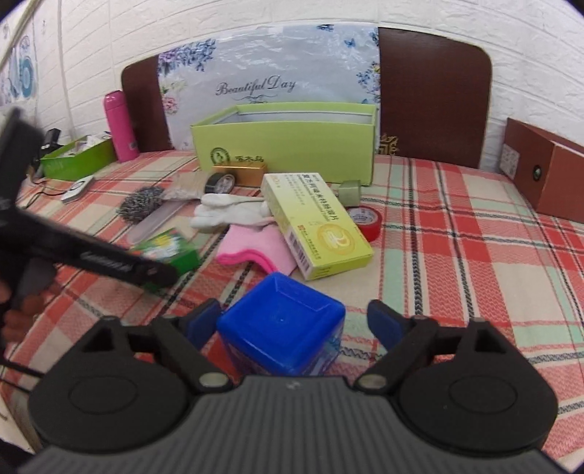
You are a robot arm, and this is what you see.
Q: Camera distance of the blue-lidded square container near (281,325) (cm)?
A: 13.2 centimeters
Q: depth of the open lime-green box near (284,145)
Use cm.
A: 35.9 centimeters
Q: What distance separates the yellow medicine carton near (317,225) from the camera (cm)?
A: 23.7 centimeters
